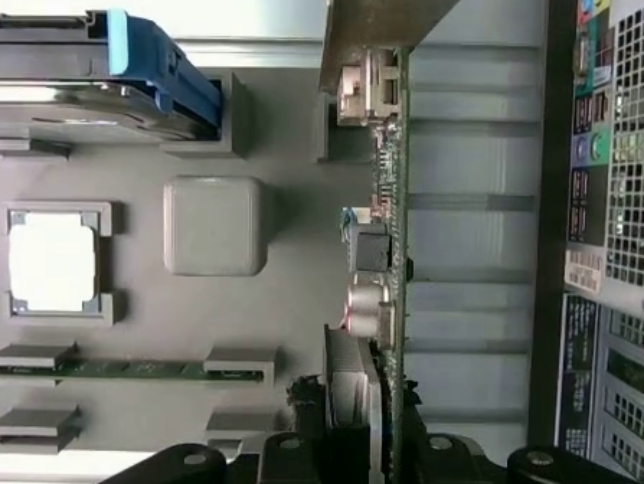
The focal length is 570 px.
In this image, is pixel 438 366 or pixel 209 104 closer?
pixel 209 104

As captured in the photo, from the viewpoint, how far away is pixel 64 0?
0.30m

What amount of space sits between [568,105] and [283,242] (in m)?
0.16

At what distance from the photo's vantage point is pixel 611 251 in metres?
0.25

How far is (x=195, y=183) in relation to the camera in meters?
0.16

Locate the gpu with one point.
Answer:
[392,303]

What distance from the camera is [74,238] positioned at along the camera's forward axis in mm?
287

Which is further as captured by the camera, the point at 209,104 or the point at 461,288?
the point at 461,288

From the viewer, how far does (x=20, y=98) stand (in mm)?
156

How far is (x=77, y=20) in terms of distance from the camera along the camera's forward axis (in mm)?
148

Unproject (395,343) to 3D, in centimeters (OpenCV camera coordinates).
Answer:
(1.7, 2.3, 13.0)

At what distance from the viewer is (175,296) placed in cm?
30.5

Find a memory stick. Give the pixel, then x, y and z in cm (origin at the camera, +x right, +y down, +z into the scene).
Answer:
(128, 370), at (-9.9, 6.6, 29.0)

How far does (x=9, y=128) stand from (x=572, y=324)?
280 millimetres

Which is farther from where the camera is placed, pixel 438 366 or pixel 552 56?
pixel 438 366

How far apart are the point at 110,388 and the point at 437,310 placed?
0.18 m

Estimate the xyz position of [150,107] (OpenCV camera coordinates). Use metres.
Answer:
(-0.054, -0.042, 0.177)

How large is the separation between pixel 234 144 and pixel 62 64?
117 mm

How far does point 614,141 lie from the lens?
0.810 ft
